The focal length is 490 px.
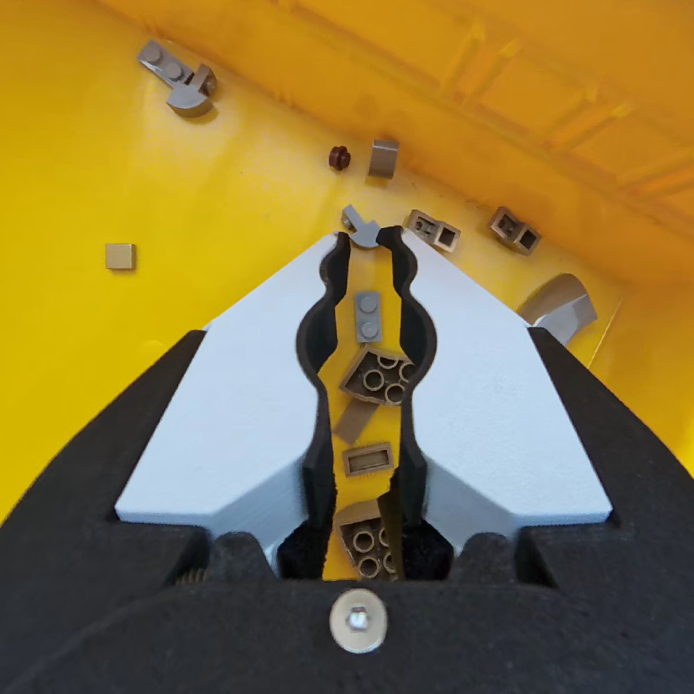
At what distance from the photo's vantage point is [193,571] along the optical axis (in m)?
0.07

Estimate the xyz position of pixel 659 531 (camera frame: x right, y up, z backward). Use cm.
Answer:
(4.0, -2.2, -6.3)

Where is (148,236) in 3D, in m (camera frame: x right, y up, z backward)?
(-0.061, 0.037, -0.155)

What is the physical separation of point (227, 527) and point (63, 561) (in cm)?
1.9

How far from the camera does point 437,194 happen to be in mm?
154

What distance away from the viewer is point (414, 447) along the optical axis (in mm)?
75

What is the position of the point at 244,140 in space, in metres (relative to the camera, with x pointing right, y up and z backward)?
(-0.032, 0.067, -0.151)

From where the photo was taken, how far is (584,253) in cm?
15.3

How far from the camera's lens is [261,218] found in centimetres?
15.4

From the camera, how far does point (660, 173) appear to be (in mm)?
96

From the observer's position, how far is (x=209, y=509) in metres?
0.07

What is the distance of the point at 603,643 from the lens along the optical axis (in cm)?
5.2

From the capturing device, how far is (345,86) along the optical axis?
0.12 metres
